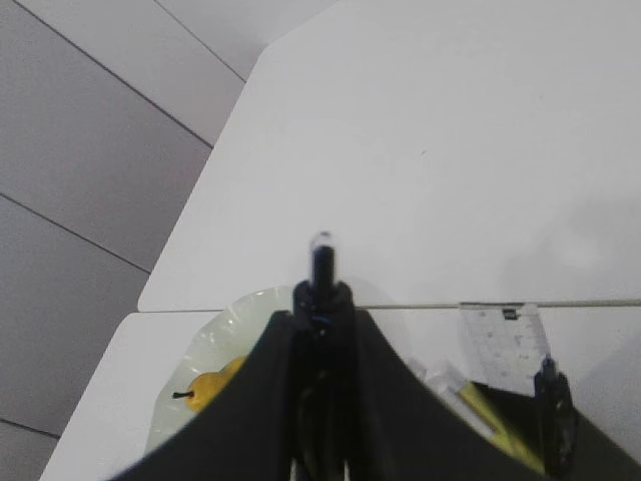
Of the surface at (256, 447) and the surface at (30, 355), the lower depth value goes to the surface at (256, 447).
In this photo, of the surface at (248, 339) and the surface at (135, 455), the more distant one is the surface at (135, 455).
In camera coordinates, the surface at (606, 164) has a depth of 35.4 cm.
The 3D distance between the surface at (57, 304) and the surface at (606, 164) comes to 117.0 cm.
